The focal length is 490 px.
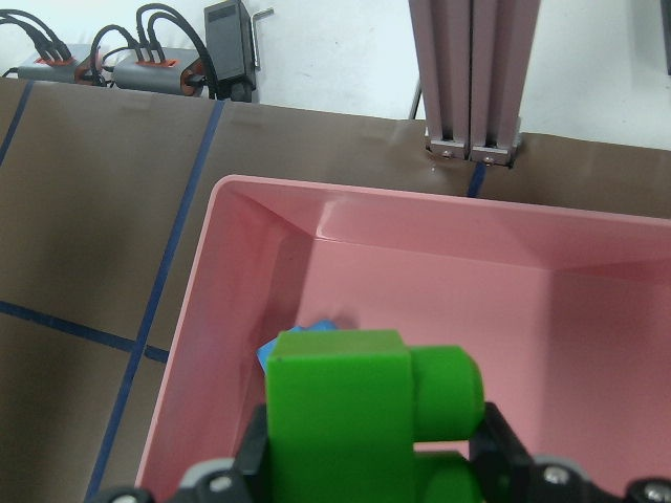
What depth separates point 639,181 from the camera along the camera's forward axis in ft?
1.163

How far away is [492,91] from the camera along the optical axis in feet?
0.970

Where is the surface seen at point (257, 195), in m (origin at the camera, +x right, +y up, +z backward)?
(-0.055, 0.038, -0.334)

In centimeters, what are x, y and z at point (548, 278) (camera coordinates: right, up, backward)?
(15.2, -1.9, -35.2)

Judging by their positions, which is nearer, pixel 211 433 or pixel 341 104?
pixel 211 433

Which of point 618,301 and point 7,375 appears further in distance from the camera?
point 7,375

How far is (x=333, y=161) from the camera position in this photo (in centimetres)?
42.1

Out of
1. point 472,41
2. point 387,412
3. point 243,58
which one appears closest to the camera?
point 387,412

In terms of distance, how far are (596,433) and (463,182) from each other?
0.653 ft

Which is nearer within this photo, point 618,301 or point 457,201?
point 457,201

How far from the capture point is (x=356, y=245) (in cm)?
39.4

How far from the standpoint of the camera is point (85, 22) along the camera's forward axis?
2.032 ft

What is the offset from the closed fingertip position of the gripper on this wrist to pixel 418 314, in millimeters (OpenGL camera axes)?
(50, 10, -209)

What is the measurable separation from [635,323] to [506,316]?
8.4 centimetres

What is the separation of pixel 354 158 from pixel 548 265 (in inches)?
6.96

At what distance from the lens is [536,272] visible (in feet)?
1.165

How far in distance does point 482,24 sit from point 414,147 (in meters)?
0.164

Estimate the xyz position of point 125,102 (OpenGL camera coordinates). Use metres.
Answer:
(-0.217, 0.153, -0.497)

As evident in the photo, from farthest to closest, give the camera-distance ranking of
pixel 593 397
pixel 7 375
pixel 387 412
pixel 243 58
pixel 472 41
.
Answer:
1. pixel 243 58
2. pixel 7 375
3. pixel 593 397
4. pixel 472 41
5. pixel 387 412

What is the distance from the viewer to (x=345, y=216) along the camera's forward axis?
33.8 cm

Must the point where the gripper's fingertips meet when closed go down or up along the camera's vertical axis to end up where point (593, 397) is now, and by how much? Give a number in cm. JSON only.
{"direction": "down", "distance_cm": 4.1}

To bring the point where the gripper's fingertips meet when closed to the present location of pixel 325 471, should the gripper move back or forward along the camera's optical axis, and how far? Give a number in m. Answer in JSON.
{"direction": "back", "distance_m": 0.029}

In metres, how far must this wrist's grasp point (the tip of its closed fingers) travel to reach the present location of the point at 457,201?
0.153

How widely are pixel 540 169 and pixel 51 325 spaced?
1.470 feet

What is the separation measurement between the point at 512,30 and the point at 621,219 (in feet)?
0.366

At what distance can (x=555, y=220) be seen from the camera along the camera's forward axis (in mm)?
267

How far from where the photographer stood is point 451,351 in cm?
14.7
